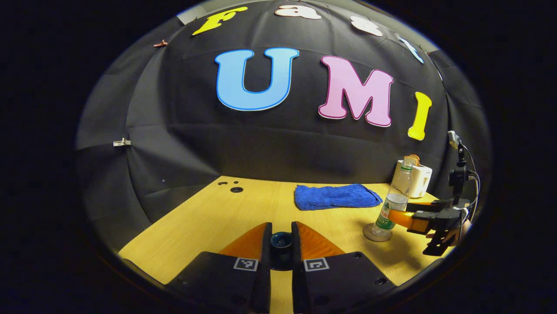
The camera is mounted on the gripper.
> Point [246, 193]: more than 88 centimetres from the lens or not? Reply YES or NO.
NO
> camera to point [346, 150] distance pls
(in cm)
roughly 54 centimetres
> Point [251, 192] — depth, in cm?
roughly 54 centimetres
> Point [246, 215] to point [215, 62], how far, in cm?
roughly 67 centimetres
